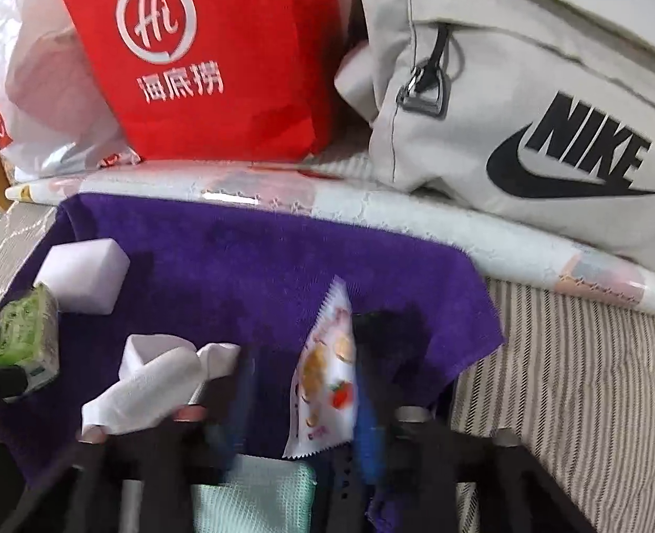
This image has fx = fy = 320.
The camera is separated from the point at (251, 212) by 196 mm.
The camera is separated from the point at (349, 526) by 113 mm.
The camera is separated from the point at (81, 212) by 229 mm.
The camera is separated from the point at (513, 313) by 184 mm.
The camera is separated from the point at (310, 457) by 136 mm.
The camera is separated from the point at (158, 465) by 56 mm.
